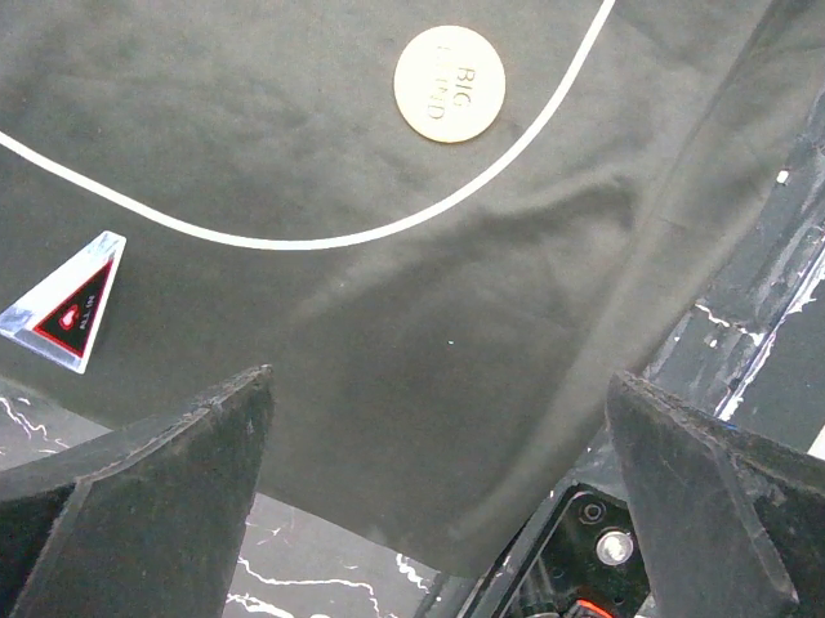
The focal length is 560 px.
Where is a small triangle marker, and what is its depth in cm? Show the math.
Position in the image: (49, 322)
Edge pixels: (34, 352), (88, 245)
Apparent size = √((88 - 34)² + (352 - 245)²) = 120 px
Real size ≈ 5.3 cm
Depth = focal length × real size / apparent size = 560 × 5.3 / 120 = 24.7 cm
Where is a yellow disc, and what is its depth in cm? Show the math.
Position in the image: (447, 77)
Edge pixels: (395, 84), (504, 84)
Apparent size = 504 - 395 = 109 px
Real size ≈ 5.1 cm
Depth = focal length × real size / apparent size = 560 × 5.1 / 109 = 26.2 cm
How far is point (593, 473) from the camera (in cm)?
30.3
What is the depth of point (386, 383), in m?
0.28
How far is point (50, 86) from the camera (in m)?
0.25
